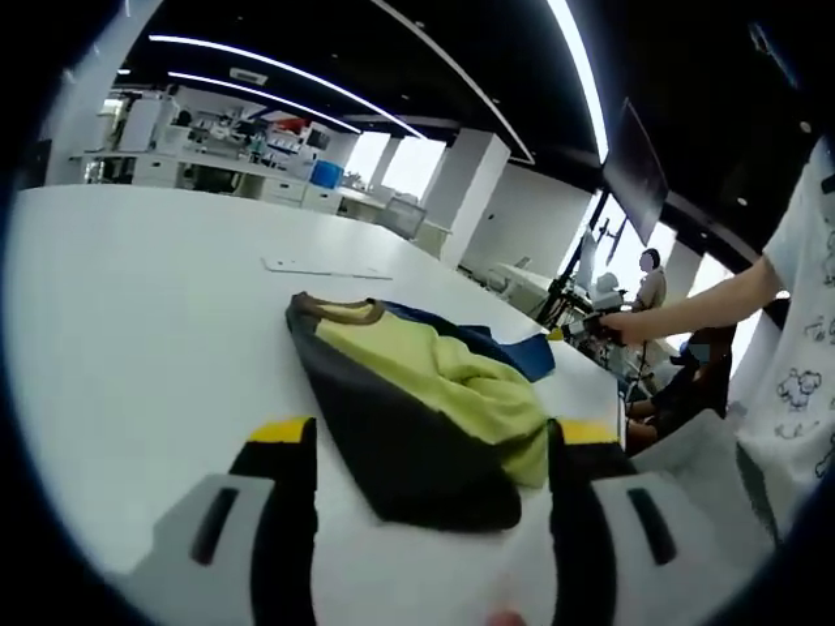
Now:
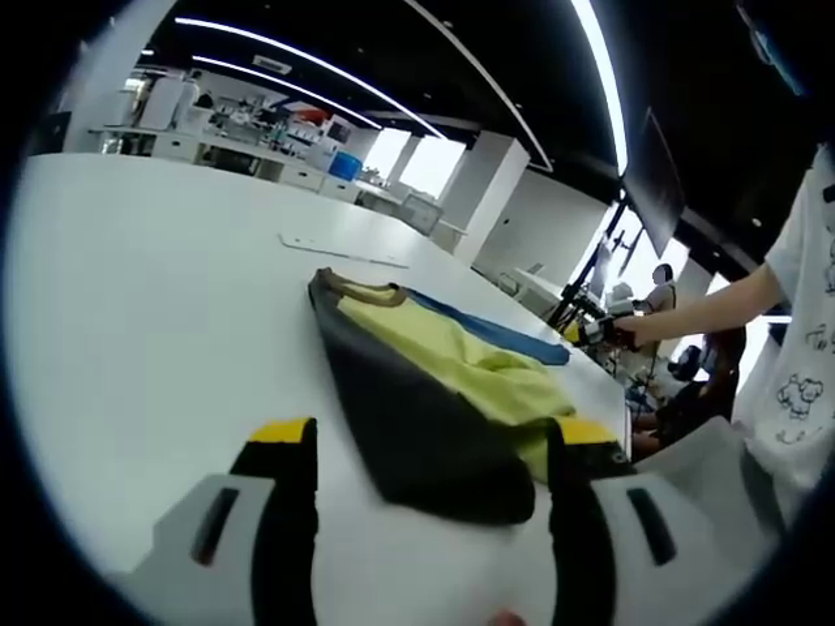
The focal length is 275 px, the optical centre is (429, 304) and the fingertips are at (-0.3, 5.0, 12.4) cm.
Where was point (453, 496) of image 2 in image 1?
[440, 509]
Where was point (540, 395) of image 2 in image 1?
[516, 412]
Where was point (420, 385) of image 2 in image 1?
[403, 404]
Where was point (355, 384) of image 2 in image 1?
[336, 407]
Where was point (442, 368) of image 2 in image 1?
[423, 386]
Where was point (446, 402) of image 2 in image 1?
[429, 420]
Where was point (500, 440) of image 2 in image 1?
[482, 455]
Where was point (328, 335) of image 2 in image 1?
[307, 363]
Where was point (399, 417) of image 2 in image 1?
[382, 438]
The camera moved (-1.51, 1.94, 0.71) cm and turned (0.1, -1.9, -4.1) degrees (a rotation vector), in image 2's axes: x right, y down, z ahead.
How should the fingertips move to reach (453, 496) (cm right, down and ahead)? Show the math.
In image 1: (440, 509)
Lens distortion: too large to triangulate
Estimated depth ≈ 14.8 cm
Right of the camera ≈ 1.6 cm
Down from the camera ≈ 12.7 cm
From the fingertips = (right, down, depth) - fingertips = (1.6, 12.7, 14.8) - (-0.3, 5.0, 12.4) = (1.9, 7.7, 2.4) cm
Is that point where the fingertips would close? no
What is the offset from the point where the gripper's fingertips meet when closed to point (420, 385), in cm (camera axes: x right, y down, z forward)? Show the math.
In image 1: (403, 404)
Lens distortion: too large to triangulate
Estimated depth ≈ 21.1 cm
Right of the camera ≈ -0.7 cm
Down from the camera ≈ 6.4 cm
From the fingertips = (right, down, depth) - fingertips = (-0.7, 6.4, 21.1) - (-0.3, 5.0, 12.4) = (-0.4, 1.4, 8.7) cm
Is that point where the fingertips would close? no
